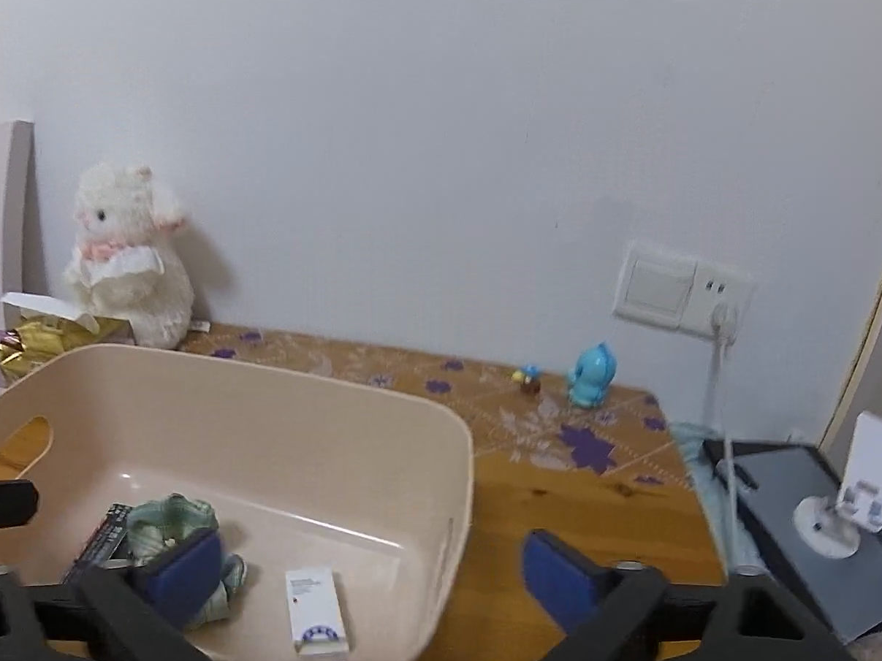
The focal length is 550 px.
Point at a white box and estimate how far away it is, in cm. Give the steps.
Pixel: (316, 610)
Endpoints: (289, 616), (341, 609)
Span in pixels = √((341 − 289)² + (616 − 609)²) = 52 px
Physical span ≈ 3.2 cm
Depth = focal length × physical span / span in pixels = 550 × 3.2 / 52 = 33.8 cm
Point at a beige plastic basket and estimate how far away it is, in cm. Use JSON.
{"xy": [253, 387], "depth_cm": 36.4}
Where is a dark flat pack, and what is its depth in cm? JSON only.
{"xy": [99, 541], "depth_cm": 33.2}
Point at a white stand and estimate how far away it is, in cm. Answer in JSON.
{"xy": [823, 519], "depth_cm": 46.7}
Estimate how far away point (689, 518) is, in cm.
43.5
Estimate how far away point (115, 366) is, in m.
0.38
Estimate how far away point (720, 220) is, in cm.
52.4
